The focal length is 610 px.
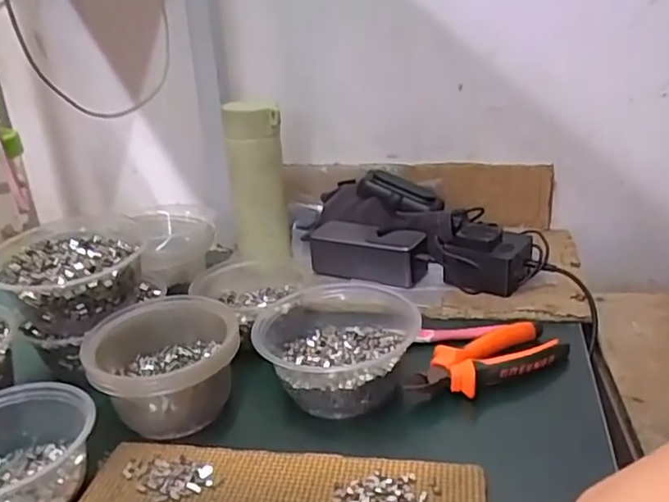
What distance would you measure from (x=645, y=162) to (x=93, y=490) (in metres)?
0.697

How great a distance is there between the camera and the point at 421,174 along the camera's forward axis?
78.0 cm

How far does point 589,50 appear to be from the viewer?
0.606 meters

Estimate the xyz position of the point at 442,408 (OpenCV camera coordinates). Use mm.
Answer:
(88, 128, 493)

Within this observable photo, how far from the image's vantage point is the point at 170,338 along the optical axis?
533 millimetres

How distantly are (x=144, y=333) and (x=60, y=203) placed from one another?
0.496m

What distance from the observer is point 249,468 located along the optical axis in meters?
0.430

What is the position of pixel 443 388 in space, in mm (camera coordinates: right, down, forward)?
(88, 111, 489)

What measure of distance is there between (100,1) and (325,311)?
0.502 meters

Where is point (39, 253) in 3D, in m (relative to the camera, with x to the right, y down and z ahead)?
(-0.264, 0.002, 0.554)

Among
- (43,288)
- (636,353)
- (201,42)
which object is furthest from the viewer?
(201,42)

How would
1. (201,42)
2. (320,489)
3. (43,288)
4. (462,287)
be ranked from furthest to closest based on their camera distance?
(201,42), (462,287), (43,288), (320,489)

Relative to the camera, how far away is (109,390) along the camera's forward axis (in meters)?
0.439

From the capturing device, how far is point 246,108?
662 millimetres

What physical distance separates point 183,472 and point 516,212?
0.550 m

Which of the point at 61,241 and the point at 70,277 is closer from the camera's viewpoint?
the point at 70,277

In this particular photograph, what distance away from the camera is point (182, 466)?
1.415 ft

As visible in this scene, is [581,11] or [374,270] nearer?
[581,11]

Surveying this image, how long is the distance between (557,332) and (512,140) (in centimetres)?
31.2

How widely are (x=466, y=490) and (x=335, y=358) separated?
0.178 meters

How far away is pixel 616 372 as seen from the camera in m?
0.537

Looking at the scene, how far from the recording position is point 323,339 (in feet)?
1.821
